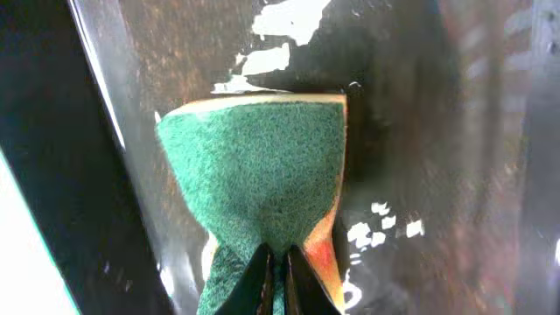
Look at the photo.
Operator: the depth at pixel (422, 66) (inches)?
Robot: about 3.8 in
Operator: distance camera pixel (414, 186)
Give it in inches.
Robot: about 4.3 in
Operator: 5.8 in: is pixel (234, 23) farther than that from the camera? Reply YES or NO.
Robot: NO
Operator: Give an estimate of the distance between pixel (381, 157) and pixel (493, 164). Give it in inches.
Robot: about 1.6 in
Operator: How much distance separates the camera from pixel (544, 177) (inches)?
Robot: about 3.9 in
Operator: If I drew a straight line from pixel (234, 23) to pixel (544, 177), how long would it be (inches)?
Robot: about 4.9 in
